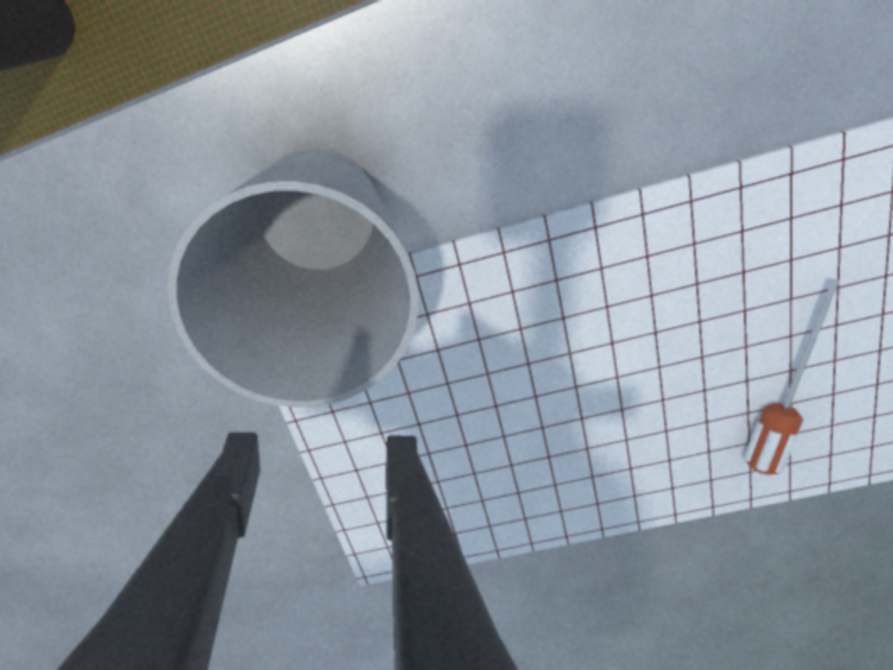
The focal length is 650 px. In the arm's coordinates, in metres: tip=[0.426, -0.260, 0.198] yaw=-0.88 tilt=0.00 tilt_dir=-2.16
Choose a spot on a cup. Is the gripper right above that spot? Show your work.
Cup: at (295, 285)
Where the gripper would land: (352, 187)
Offset right in the image: about -0.028 m
Offset up in the image: about -0.043 m
Image right, in the arm's axes = (cos(yaw), sin(yaw)) = (cos(-0.88), sin(-0.88)) = (0.637, -0.771)
Image up, in the arm's axes = (-sin(yaw), cos(yaw)) = (0.771, 0.637)
Move = offset right * image right + offset up * image up = -0.028 * (0.637, -0.771) + (-0.043) * (0.771, 0.637) = (-0.051, -0.006) m
Target = tip + move = (0.426, -0.260) + (-0.051, -0.006) = (0.375, -0.266) m
Distance to move = sqrt((-0.051)^2 + (-0.006)^2) = 0.051 m
Lined up (within 0.02 m)? 0.051 >= 0.02, so no
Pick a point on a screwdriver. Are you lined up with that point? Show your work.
Screwdriver: at (783, 416)
Where the gripper would land: (352, 187)
Offset right in the image: about 0.240 m
Offset up in the image: about -0.121 m
Image right, in the arm's axes = (cos(yaw), sin(yaw)) = (cos(-0.88), sin(-0.88)) = (0.637, -0.771)
Image up, in the arm's axes = (-sin(yaw), cos(yaw)) = (0.771, 0.637)
Move = offset right * image right + offset up * image up = 0.240 * (0.637, -0.771) + (-0.121) * (0.771, 0.637) = (0.060, -0.262) m
Target = tip + move = (0.426, -0.260) + (0.060, -0.262) = (0.486, -0.522) m
Distance to move = sqrt(0.060^2 + (-0.262)^2) = 0.269 m
Lined up (within 0.02 m)? 0.269 >= 0.02, so no
